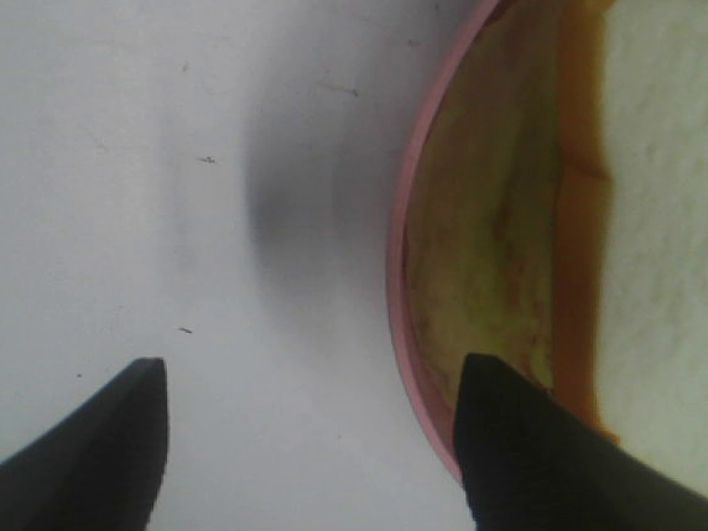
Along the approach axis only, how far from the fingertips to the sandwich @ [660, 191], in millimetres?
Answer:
20 millimetres.
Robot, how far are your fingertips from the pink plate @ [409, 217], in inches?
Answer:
2.6 inches.
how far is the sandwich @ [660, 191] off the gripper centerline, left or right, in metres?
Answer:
Right: 0.071 metres.
